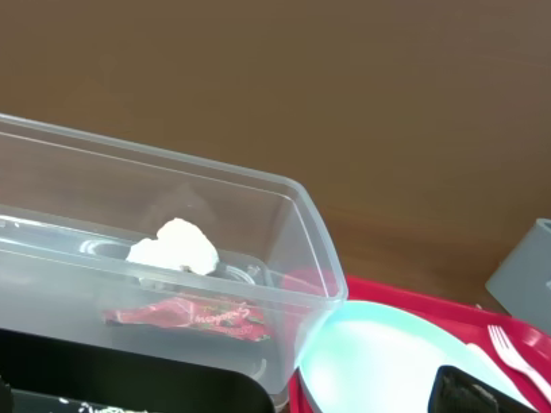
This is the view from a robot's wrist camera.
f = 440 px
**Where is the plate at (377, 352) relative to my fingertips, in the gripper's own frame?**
Right 13.6 cm / down 19.0 cm / forward 22.7 cm.

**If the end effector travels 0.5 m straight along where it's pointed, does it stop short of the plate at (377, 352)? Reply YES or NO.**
NO.

